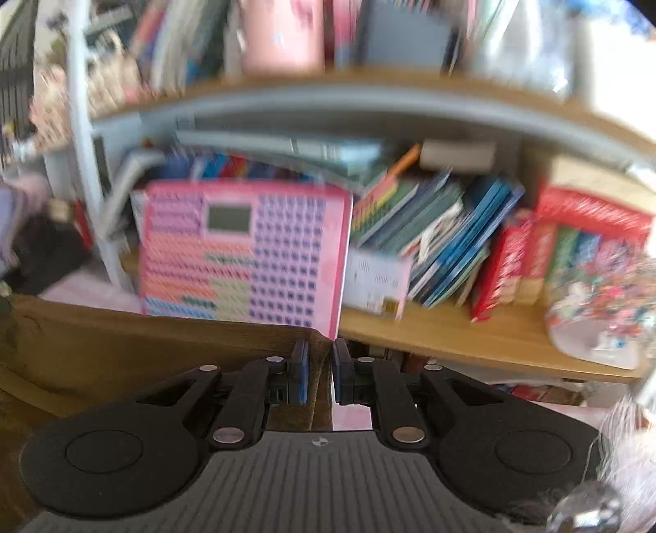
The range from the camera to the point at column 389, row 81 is 8.7in.
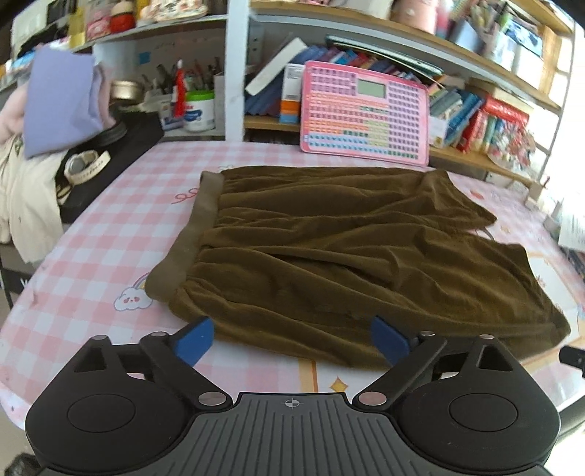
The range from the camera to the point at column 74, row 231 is 11.7in.
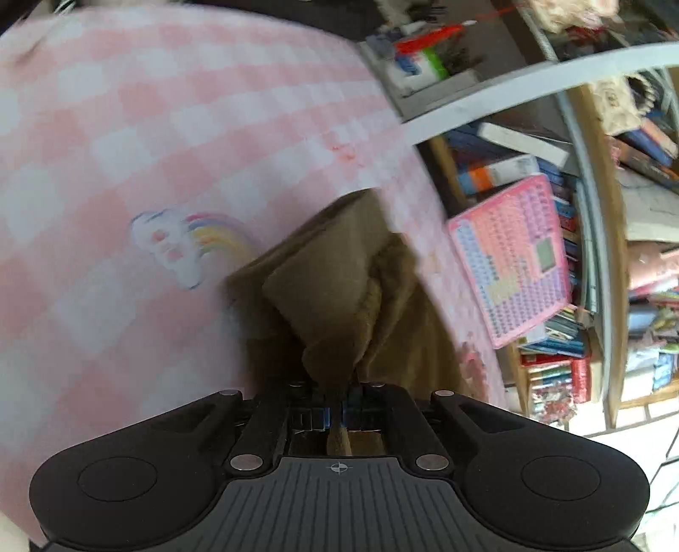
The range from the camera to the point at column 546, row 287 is 21.4in.
